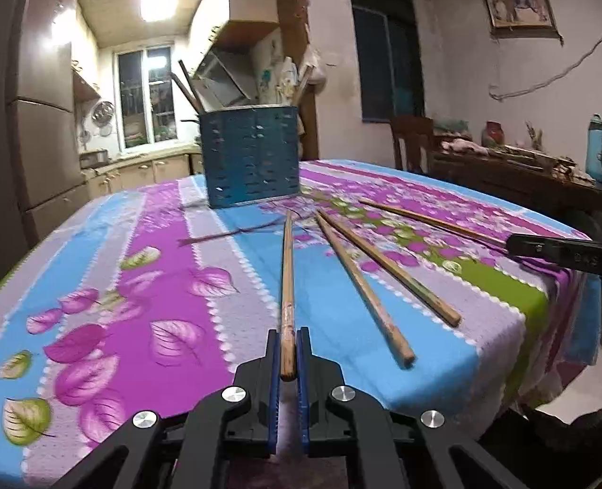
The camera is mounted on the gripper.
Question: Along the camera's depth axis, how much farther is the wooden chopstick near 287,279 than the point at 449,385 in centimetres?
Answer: 6.9 cm

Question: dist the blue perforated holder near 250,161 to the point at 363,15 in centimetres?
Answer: 210.0 cm

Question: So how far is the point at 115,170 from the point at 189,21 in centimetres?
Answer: 190.0 cm

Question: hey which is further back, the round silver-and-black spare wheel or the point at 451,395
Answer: no round silver-and-black spare wheel in this image

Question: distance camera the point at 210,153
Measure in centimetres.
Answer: 38.7 cm

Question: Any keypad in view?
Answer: no

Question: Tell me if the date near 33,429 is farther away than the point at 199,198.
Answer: no date in view

